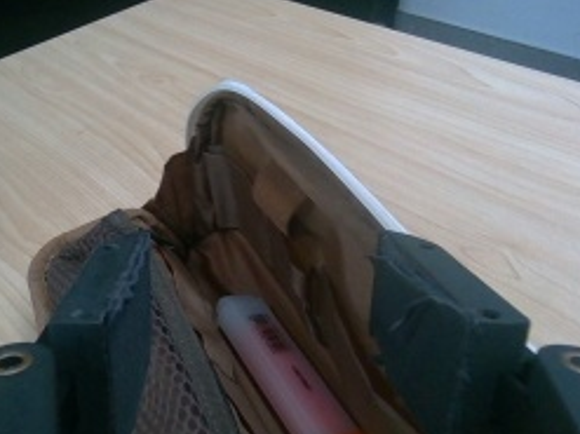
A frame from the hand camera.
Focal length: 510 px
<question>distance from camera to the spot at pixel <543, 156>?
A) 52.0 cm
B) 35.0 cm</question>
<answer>B</answer>
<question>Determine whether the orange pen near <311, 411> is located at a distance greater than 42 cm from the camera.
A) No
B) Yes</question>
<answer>A</answer>
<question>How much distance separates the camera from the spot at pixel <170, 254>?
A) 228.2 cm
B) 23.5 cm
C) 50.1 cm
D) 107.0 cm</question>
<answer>B</answer>
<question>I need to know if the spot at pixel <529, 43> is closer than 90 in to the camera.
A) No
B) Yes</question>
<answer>B</answer>
